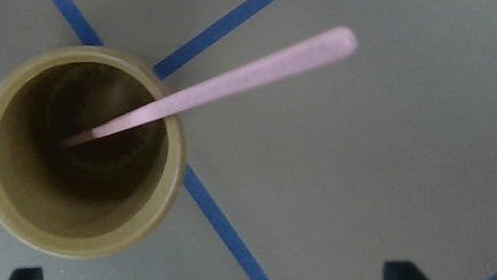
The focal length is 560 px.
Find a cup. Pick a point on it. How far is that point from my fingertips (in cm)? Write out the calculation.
Where the fingertips would meet: pixel (209, 275), depth ≈ 16.0 cm
Cup: pixel (35, 194), depth ≈ 25.2 cm
Forward = object depth - fingertip depth = 25.2 - 16.0 = 9.2 cm
Right of the fingertips ≈ -7.2 cm
Down from the fingertips ≈ -0.4 cm
Distance = √(forward² + right² + down²) = √(9.2² + (-7.2)² + (-0.4)²) = 11.7 cm
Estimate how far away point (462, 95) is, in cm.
35.2
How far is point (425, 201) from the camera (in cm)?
35.5
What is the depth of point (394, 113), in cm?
35.1
